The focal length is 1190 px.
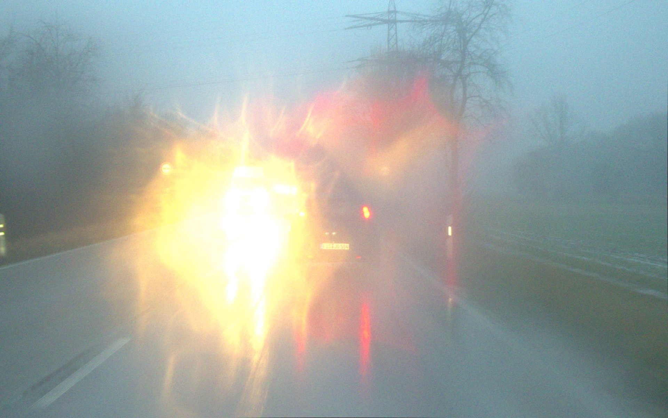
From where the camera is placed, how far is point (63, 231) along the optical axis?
25.0 meters

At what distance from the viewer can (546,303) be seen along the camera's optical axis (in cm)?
1537

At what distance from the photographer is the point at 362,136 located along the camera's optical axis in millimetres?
57317

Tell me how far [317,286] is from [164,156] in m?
38.0

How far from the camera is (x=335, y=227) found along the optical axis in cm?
2045

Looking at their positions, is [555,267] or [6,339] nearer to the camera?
[6,339]

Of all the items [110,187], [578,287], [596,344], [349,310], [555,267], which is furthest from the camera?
[110,187]

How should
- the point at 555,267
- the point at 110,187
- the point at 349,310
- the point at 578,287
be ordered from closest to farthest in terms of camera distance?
the point at 578,287
the point at 555,267
the point at 349,310
the point at 110,187

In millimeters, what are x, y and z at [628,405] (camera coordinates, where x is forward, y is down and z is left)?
(8800, 1468, -2188)

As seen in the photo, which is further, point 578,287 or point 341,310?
point 341,310

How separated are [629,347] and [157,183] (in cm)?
4781

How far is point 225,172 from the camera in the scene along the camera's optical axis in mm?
57645

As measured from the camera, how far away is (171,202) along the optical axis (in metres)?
57.4

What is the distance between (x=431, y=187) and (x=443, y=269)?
32811 mm

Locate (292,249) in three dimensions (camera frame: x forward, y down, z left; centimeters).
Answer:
(2022, 76, 66)

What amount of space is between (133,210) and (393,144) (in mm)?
12900

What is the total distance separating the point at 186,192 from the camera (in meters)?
57.5

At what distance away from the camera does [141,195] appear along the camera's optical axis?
57.1 m

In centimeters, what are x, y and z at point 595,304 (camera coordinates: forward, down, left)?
(1370, 114, -303)

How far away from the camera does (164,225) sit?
188 feet

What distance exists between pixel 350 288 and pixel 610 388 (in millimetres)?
10988

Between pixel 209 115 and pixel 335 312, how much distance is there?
3808 centimetres

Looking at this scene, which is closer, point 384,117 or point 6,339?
point 6,339
